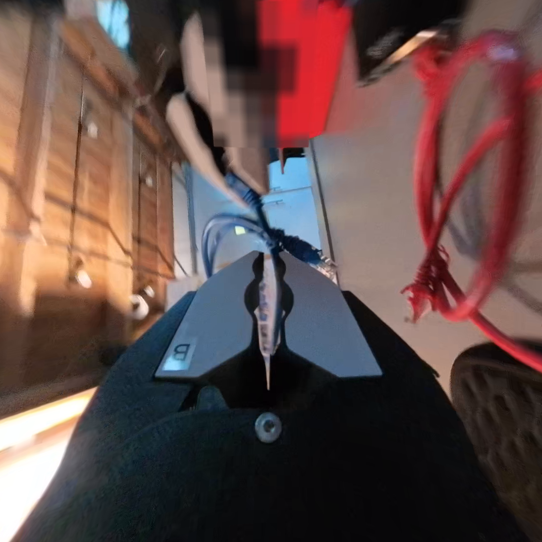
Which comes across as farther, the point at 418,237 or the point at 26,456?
the point at 26,456

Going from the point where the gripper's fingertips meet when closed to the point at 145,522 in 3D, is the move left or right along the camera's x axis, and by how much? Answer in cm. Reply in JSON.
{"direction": "left", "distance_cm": 2.0}

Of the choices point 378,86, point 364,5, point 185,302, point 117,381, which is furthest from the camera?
point 378,86

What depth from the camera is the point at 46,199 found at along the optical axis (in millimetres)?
2611

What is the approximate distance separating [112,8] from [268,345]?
231.31 inches

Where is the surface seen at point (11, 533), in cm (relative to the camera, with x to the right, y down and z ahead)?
(-185.0, 187.4, 162.1)

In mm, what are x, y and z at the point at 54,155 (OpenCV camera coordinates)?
(-2643, -1405, 2770)

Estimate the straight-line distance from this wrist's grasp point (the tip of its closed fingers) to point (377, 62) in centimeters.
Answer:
16.3

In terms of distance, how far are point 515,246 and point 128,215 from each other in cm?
419.2

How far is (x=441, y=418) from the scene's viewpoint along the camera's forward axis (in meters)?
0.054

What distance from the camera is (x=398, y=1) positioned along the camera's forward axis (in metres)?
0.138

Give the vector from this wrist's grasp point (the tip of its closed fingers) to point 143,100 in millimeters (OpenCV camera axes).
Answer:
(-2322, -3083, 3991)

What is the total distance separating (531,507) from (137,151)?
18.830 ft

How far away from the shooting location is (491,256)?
70mm

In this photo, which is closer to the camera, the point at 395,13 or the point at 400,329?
the point at 395,13

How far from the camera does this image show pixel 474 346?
0.143 m

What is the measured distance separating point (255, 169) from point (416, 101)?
152mm

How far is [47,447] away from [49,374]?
39.29 inches

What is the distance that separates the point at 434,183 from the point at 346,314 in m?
0.152

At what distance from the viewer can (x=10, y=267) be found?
207.0 cm

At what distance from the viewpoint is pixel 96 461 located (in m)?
0.047

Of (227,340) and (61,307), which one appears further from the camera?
(61,307)

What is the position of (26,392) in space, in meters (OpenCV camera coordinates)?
(-2.082, 1.037, 1.936)

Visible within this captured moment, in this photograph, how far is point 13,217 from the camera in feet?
7.195

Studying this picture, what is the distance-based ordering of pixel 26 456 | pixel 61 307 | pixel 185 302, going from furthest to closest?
pixel 61 307
pixel 26 456
pixel 185 302

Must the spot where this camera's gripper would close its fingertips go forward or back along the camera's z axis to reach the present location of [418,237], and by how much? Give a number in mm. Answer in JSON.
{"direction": "forward", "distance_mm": 62}

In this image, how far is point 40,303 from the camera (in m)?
2.399
